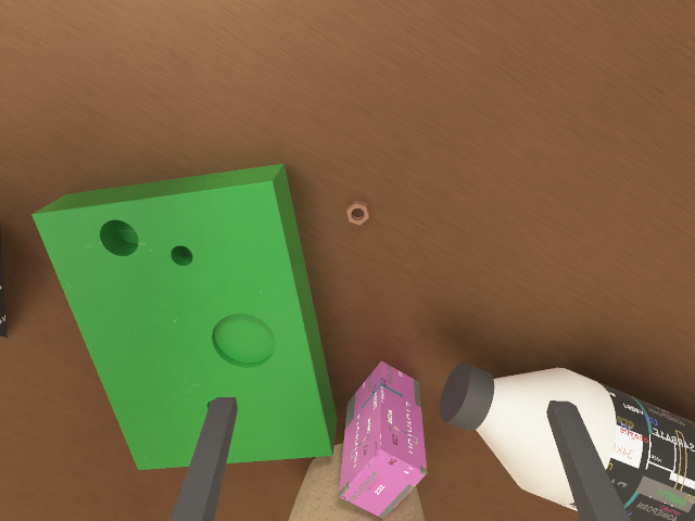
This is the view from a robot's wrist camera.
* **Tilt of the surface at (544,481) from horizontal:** 33 degrees
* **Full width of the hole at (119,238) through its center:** 1.8 cm
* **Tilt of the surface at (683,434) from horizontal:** 77 degrees
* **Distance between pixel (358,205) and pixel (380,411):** 9.9 cm
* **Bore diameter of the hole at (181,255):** 1.0 cm
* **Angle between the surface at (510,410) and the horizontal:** 47 degrees
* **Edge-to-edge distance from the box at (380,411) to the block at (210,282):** 0.8 cm
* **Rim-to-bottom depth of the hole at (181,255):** 1.2 cm
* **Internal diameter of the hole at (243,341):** 3.1 cm
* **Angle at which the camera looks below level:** 65 degrees
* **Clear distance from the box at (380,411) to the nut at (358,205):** 8.1 cm
